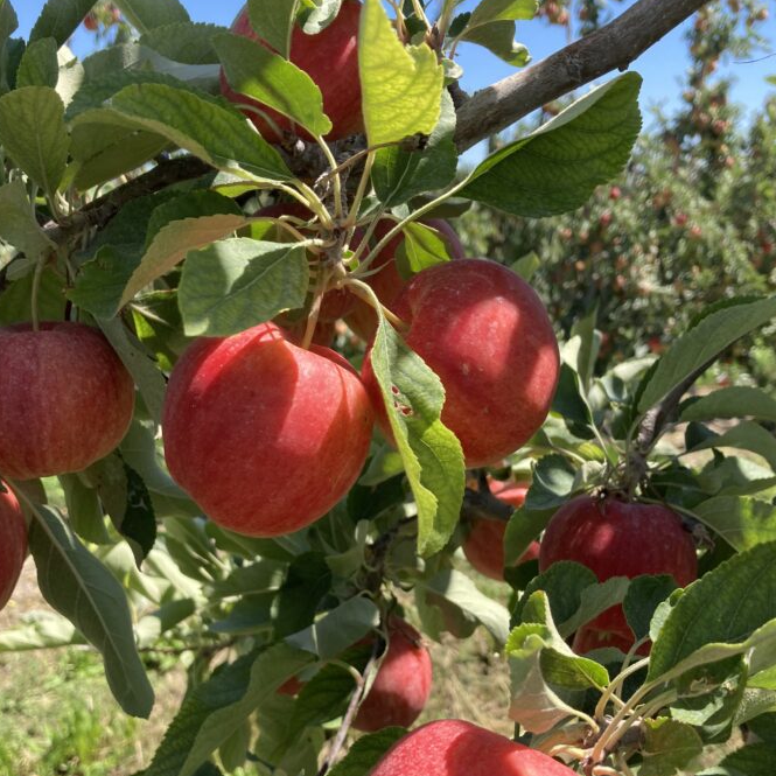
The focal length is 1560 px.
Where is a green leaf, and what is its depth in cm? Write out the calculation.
Pixel: (421, 437)
Endpoints: (383, 319), (445, 544)
Apparent size = sqrt((445 - 383)^2 + (544 - 319)^2) = 233 px
True size: about 7.4 cm
Distance = focal length * true size / apparent size = 1560 * 7.4 / 233 = 49.5 cm
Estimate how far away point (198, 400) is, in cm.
51.5
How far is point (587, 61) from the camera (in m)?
0.577
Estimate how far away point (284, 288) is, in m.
0.483
